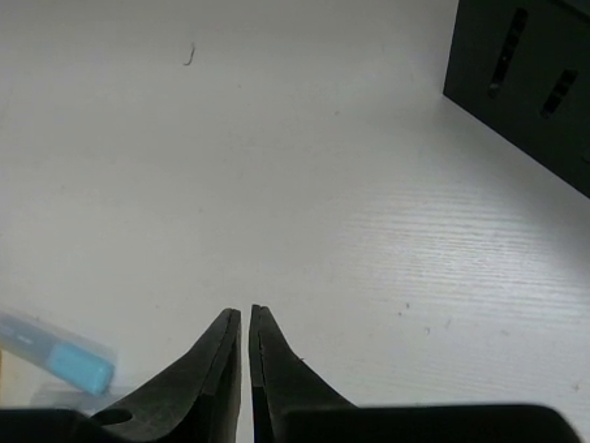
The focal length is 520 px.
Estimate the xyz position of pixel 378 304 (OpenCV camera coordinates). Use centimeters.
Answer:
(5.2, 5.2, 32.3)

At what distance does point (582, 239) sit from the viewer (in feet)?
1.022

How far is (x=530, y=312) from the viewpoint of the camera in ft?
1.005

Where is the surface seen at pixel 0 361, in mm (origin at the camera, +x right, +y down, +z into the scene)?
(-217, 103, 360)

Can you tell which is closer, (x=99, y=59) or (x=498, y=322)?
(x=498, y=322)

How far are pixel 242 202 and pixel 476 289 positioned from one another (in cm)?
16.1

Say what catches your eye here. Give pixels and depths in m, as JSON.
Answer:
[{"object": "black organiser box", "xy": [575, 82], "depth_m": 0.244}]

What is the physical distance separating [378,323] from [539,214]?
11.8 centimetres

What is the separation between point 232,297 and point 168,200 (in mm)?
87

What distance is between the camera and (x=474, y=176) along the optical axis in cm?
33.3

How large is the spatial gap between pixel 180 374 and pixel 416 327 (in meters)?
0.245

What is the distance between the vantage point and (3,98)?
0.421 m

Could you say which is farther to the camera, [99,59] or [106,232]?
[99,59]

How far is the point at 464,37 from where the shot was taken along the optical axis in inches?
10.99

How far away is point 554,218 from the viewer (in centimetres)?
31.8

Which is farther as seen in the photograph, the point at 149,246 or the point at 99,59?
the point at 99,59

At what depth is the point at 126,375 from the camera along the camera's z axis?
0.340m

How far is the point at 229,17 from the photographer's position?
1.306 ft
